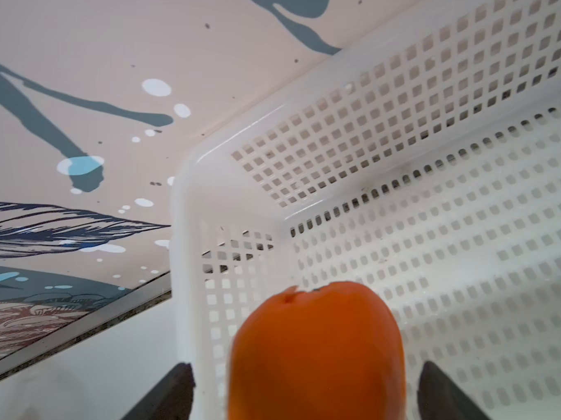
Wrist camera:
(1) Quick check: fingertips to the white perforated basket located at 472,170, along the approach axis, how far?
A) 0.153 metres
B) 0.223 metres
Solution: A)
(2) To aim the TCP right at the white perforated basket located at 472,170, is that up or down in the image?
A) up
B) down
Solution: A)
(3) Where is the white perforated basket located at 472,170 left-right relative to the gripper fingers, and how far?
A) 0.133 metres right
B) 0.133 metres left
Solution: A)
